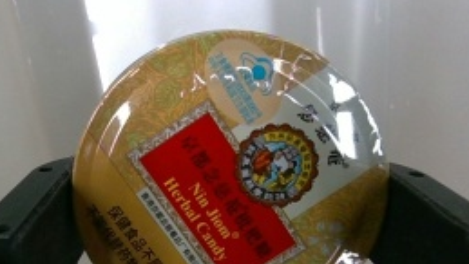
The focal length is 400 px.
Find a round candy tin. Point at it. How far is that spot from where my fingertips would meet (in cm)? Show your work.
Where the fingertips would meet: pixel (215, 174), depth ≈ 11.2 cm
Round candy tin: pixel (230, 174), depth ≈ 8.2 cm
Ahead = object depth − fingertip depth = 8.2 − 11.2 = -3.0 cm
Right of the fingertips ≈ 0.1 cm
Down from the fingertips ≈ -0.2 cm
Total distance = √(ahead² + right² + down²) = √((-3.0)² + 0.1² + (-0.2)²) = 3.0 cm
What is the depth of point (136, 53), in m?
0.17
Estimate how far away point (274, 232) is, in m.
0.08
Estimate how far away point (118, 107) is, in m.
0.08
